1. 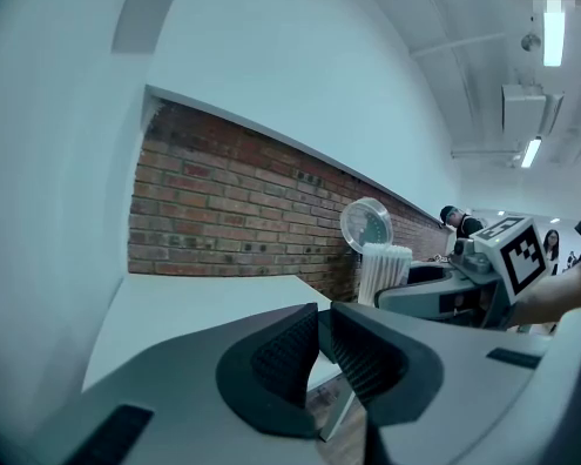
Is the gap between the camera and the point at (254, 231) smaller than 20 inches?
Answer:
no
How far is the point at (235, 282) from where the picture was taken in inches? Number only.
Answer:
31.4
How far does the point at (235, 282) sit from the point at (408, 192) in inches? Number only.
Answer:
61.6
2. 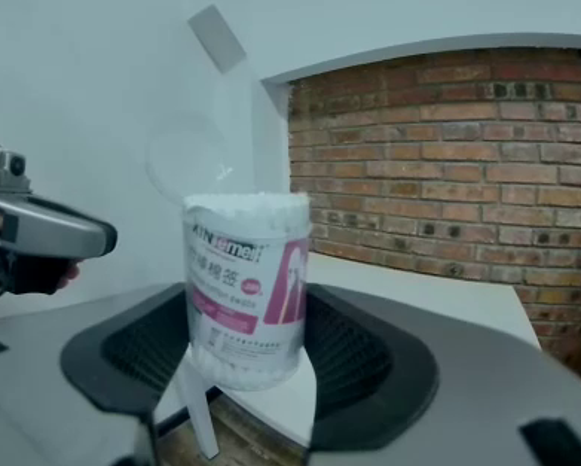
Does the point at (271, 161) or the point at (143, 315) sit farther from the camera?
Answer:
point at (271, 161)
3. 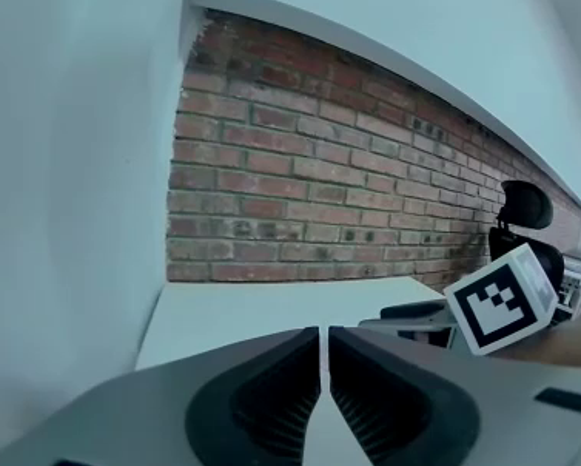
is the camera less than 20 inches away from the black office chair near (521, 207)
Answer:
no
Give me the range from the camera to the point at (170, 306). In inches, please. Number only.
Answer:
18.7
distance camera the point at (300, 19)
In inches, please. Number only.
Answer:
16.0
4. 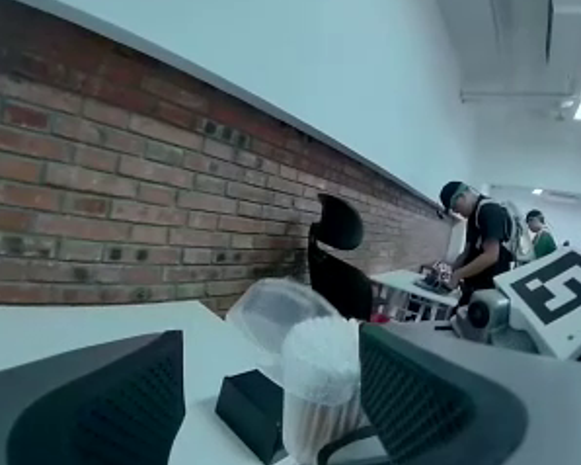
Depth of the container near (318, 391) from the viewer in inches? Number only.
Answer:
5.5
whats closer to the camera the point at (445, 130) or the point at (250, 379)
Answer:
point at (250, 379)
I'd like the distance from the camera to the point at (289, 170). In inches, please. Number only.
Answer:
46.4
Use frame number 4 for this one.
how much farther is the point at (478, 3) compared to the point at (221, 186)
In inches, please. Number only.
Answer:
36.4
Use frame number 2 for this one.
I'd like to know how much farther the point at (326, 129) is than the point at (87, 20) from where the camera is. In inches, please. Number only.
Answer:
19.3
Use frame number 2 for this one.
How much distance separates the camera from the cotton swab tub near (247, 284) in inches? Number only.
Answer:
2.8
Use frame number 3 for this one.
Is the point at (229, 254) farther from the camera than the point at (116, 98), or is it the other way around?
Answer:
point at (229, 254)
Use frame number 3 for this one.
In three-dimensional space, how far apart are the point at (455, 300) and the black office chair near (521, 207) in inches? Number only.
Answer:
36.2
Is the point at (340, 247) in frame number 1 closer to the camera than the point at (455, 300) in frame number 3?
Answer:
no
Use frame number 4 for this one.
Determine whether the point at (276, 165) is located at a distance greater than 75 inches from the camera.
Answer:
no
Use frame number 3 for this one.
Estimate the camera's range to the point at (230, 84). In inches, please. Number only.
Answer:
19.8
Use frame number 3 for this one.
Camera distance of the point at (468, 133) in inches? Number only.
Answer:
30.6
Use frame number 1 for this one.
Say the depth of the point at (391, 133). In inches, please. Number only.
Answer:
43.1
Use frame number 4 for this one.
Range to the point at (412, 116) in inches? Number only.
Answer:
70.8
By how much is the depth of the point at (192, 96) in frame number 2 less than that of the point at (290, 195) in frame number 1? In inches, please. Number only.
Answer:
12.1
